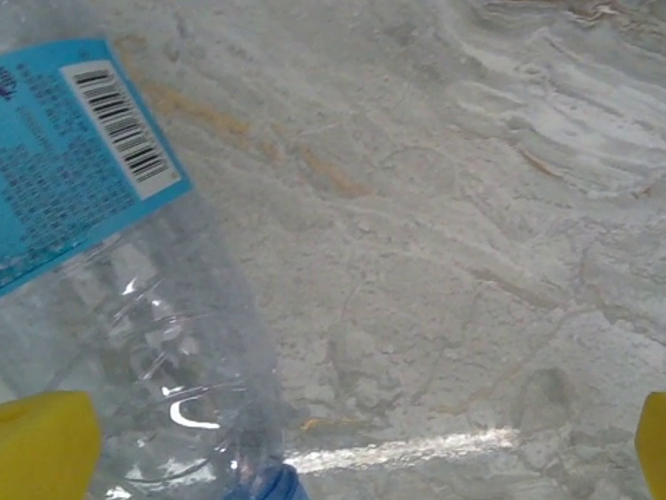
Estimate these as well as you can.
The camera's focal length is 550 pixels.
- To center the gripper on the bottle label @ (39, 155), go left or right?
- Left.
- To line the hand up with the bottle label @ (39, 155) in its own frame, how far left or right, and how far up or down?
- Left by 7.6 centimeters, then up by 3.1 centimeters.
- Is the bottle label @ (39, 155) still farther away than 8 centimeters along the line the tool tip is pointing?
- Nope.
